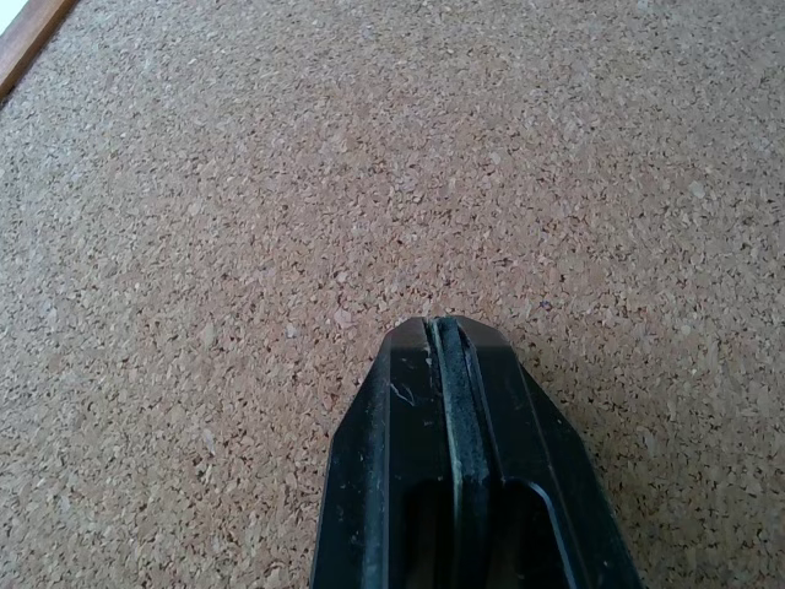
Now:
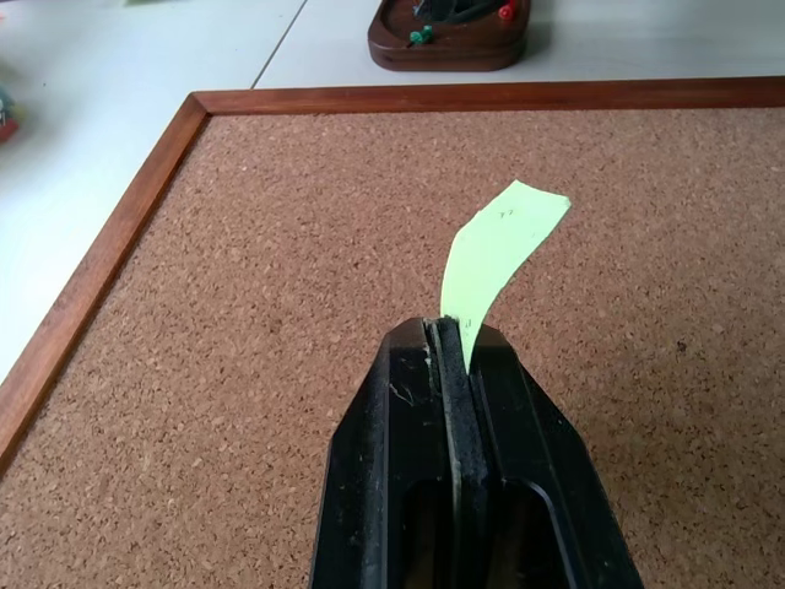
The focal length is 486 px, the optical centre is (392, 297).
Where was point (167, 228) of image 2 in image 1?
out of view
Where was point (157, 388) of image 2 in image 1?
[156, 17]
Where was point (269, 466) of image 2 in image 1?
[256, 61]
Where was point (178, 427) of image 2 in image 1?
[175, 41]
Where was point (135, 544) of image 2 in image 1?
[135, 116]
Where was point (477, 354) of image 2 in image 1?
on the gripper
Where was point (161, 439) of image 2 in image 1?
[159, 50]
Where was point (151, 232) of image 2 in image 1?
out of view
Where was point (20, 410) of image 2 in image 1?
[29, 34]
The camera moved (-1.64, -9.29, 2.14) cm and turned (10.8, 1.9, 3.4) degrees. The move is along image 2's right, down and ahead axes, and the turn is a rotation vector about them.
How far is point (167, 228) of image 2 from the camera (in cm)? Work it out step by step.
Same point in image 1: out of view, so can't triangulate
Depth by eye ≈ 20.6 cm
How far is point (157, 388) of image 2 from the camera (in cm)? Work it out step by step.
Same point in image 1: (156, 17)
Lens distortion: small
Without the rotation = (156, 17) rotated by (-10.8, -1.9, -3.4) degrees = (143, 138)
Shift in y = 138 - 388 = -250 px
Pixels from centre = 138 - 297 = -159 px
Depth = (focal length × move down - pixels from centre × move ahead) / shift = (486 × (-9.29) - (-159) × 2.14) / (-250) = (-4514.94 - (-340.26)) / (-250) = -4174.68 / (-250) = 16.7 cm
